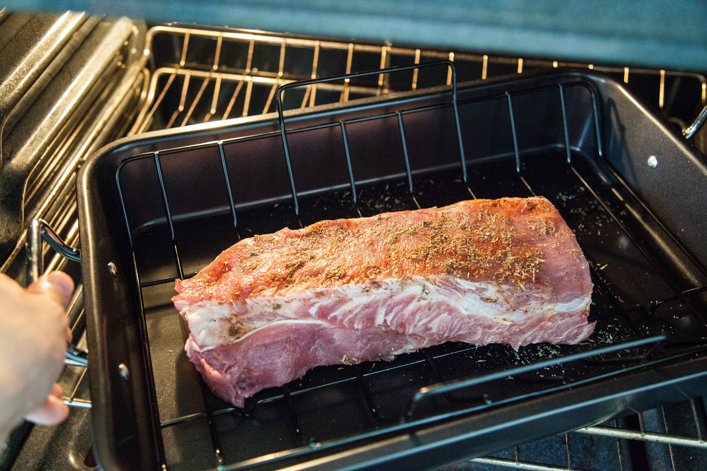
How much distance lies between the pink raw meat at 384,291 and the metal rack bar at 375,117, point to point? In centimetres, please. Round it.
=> 14
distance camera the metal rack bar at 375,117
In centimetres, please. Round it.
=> 51
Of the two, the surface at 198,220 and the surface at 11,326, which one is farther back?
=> surface at 198,220
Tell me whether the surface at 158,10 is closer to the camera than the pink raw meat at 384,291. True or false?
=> true
